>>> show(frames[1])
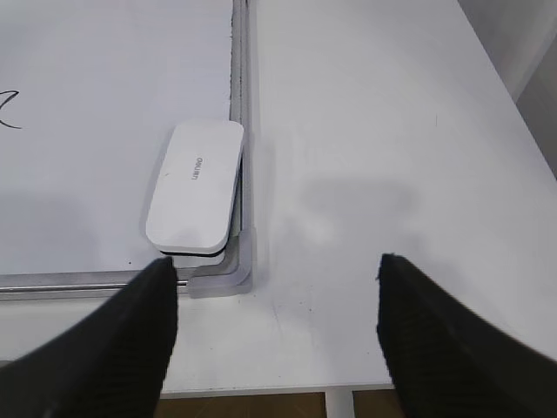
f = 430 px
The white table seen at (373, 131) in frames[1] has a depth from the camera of 43.5cm.
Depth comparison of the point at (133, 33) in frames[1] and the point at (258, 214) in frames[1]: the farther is the point at (133, 33) in frames[1].
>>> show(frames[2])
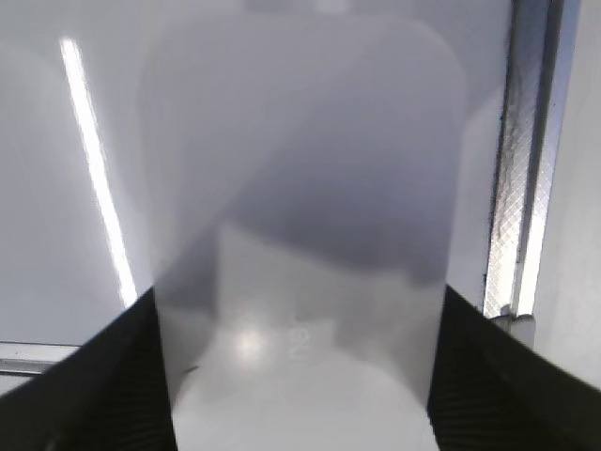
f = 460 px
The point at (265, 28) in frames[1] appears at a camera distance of 53.7cm.
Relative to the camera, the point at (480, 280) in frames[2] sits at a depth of 18.0cm.
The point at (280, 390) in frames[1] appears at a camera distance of 29.2cm.
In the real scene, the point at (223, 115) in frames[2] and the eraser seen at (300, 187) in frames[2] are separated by 1.9cm, point to point.
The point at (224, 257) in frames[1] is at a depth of 33.1cm.
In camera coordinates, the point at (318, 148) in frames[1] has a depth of 42.1cm.
